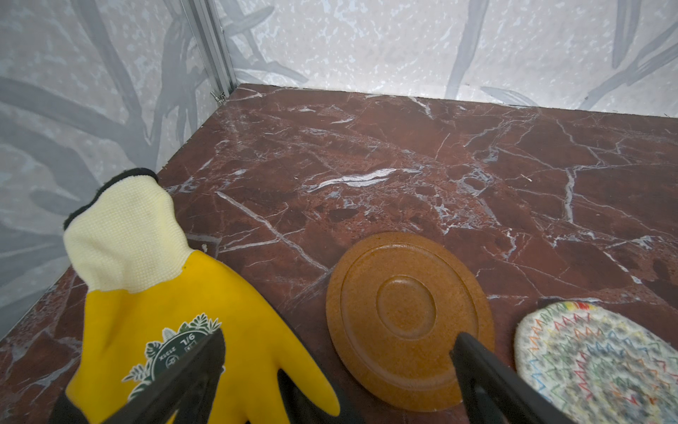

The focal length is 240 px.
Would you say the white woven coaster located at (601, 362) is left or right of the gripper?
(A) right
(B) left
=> (A) right
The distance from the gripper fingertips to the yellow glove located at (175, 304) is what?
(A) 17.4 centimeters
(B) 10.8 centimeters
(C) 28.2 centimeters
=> (B) 10.8 centimeters
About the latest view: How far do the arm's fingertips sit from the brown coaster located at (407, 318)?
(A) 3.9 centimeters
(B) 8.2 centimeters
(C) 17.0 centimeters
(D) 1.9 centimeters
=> (B) 8.2 centimeters
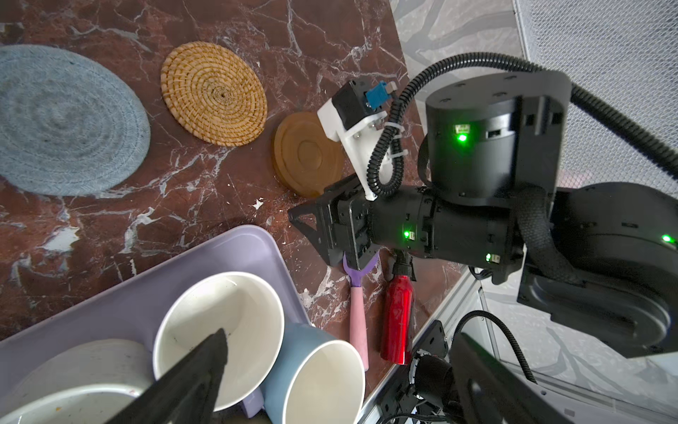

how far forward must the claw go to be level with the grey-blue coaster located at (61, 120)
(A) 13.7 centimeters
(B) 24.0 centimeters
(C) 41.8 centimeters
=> (A) 13.7 centimeters
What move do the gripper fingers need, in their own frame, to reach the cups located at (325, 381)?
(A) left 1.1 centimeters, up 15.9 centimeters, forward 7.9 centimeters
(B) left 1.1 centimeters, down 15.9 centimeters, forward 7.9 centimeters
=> (B) left 1.1 centimeters, down 15.9 centimeters, forward 7.9 centimeters
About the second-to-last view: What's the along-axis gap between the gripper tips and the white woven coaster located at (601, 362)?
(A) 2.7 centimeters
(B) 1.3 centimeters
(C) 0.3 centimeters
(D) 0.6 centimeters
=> (A) 2.7 centimeters
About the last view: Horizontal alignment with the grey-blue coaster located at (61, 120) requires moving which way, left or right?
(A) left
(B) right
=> (A) left
